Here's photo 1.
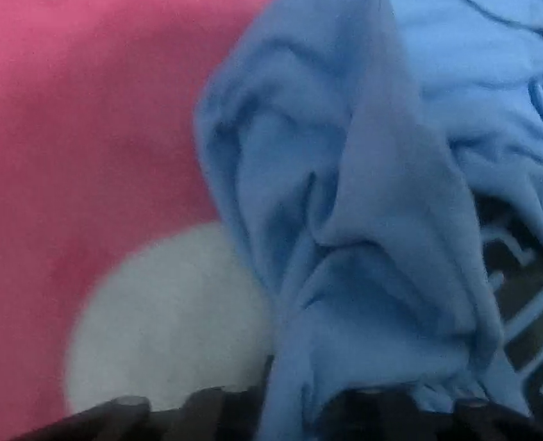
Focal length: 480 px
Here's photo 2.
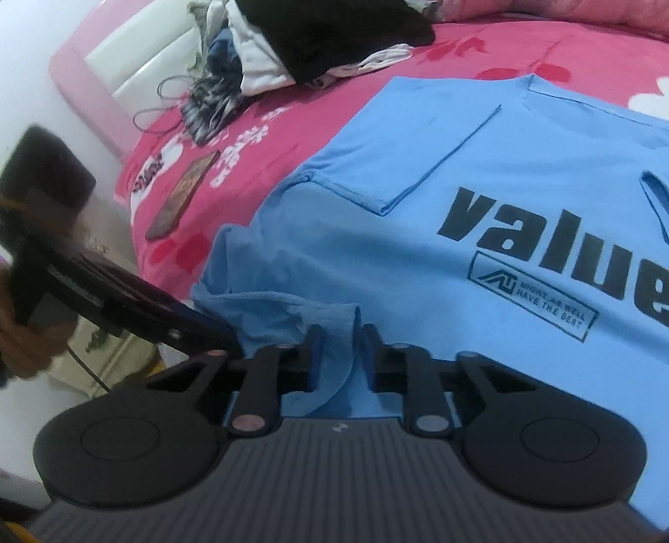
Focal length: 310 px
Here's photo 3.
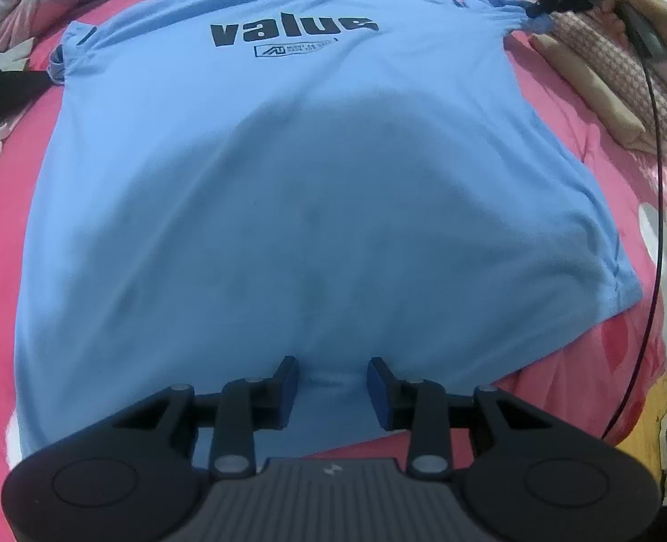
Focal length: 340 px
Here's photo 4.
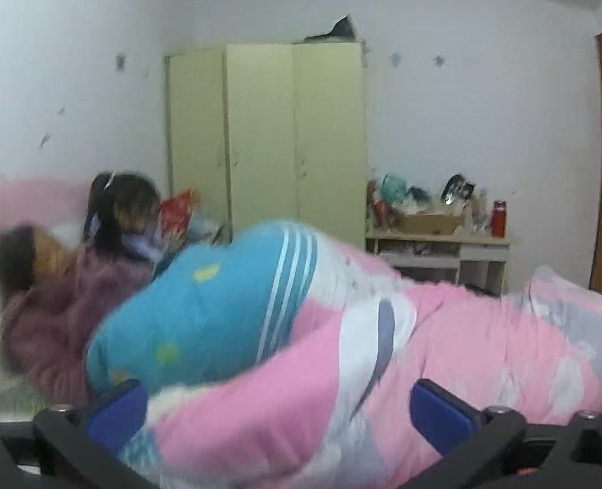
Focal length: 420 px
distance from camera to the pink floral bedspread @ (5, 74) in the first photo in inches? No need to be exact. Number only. 6
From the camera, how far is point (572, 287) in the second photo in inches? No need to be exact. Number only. 5
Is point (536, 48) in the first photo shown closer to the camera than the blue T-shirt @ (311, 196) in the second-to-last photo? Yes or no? no
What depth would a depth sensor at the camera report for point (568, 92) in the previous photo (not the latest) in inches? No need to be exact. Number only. 11
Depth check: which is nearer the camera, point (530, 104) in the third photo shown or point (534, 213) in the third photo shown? point (534, 213) in the third photo shown
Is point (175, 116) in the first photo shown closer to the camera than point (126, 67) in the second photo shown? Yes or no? yes
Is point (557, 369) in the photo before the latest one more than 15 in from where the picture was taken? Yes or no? no
